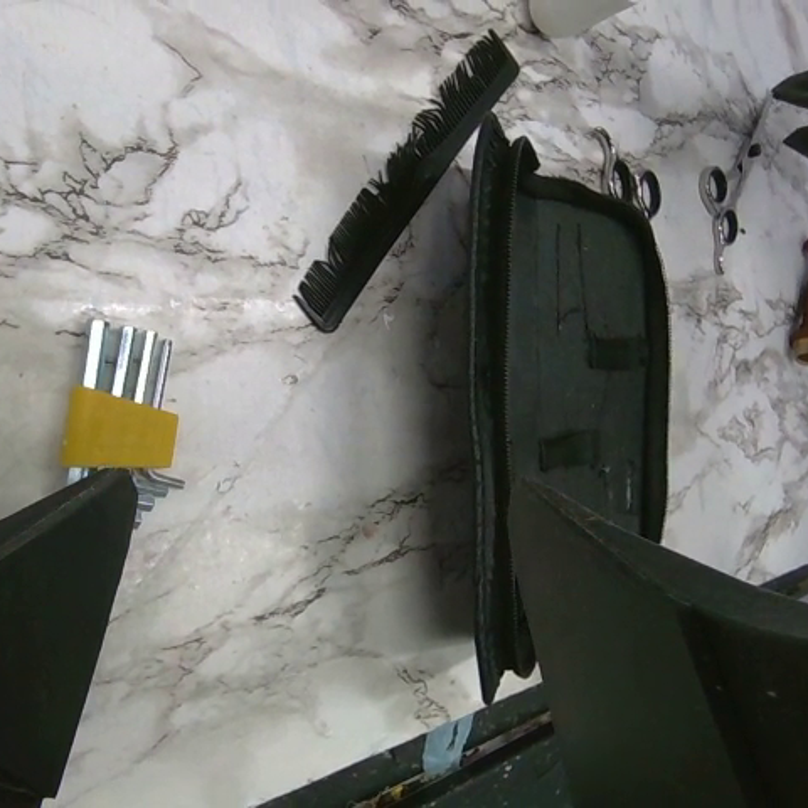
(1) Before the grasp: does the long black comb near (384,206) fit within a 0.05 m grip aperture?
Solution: Yep.
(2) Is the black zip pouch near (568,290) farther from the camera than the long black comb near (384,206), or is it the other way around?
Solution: The black zip pouch lies farther out.
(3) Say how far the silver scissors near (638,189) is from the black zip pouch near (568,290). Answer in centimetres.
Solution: roughly 10.2 cm
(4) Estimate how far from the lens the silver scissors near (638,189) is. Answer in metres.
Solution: Around 0.373 m.
